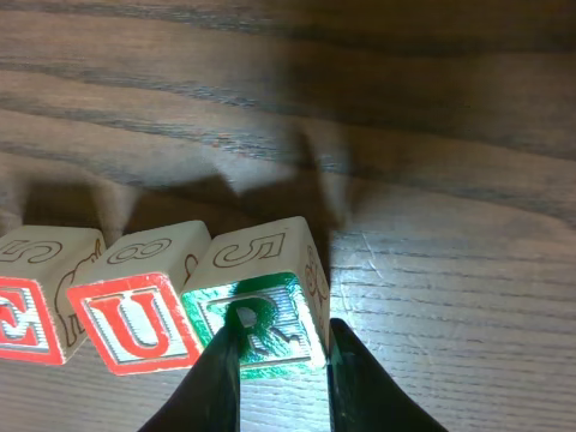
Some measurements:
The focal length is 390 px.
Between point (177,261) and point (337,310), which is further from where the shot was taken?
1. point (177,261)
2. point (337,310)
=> 2. point (337,310)
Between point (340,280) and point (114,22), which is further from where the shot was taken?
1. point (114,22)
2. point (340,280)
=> 2. point (340,280)
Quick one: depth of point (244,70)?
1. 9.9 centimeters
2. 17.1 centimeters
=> 1. 9.9 centimeters
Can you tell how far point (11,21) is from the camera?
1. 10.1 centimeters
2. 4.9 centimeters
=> 1. 10.1 centimeters
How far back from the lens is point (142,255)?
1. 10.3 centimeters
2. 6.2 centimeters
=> 1. 10.3 centimeters
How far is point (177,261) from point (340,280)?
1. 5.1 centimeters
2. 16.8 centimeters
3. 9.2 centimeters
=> 1. 5.1 centimeters
